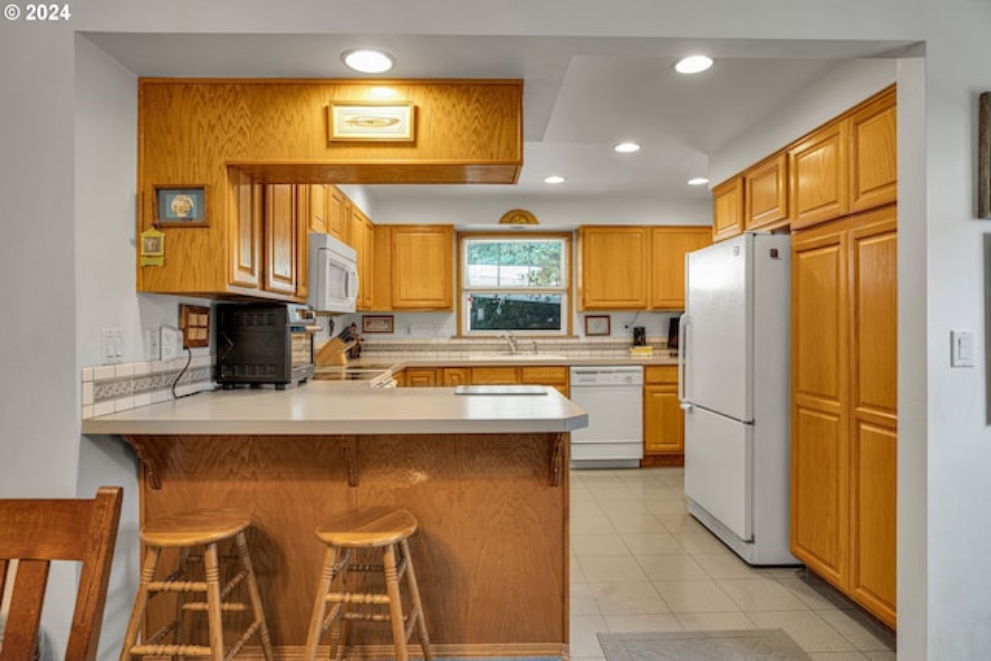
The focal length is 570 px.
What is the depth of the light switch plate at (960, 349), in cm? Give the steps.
Edges: (962, 330), (962, 367)
True size ≈ 11.4 cm
Size in the image = 367 - 330 = 37 px
Depth = focal length · true size / size in the image = 570 · 11.4 / 37 = 175.6 cm
